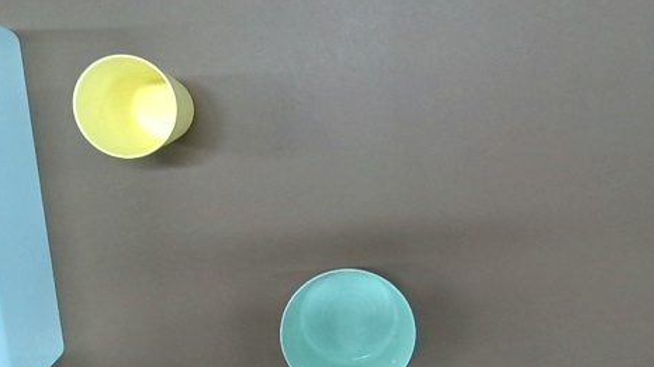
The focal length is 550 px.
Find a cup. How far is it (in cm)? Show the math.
Location: (130, 106)
Opposite edges: (100, 151), (158, 67)
Apparent size = √((158 − 100)² + (151 − 67)²) = 102 px
Actual size ≈ 8.5 cm
Depth = focal length × actual size ÷ apparent size = 550 × 8.5 ÷ 102 = 45.8 cm
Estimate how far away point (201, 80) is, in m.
0.48
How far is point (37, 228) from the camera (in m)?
0.48
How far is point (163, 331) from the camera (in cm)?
52.6
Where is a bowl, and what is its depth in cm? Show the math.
Location: (348, 332)
Opposite edges: (280, 333), (415, 333)
Apparent size = 415 − 280 = 135 px
Actual size ≈ 12.1 cm
Depth = focal length × actual size ÷ apparent size = 550 × 12.1 ÷ 135 = 49.3 cm
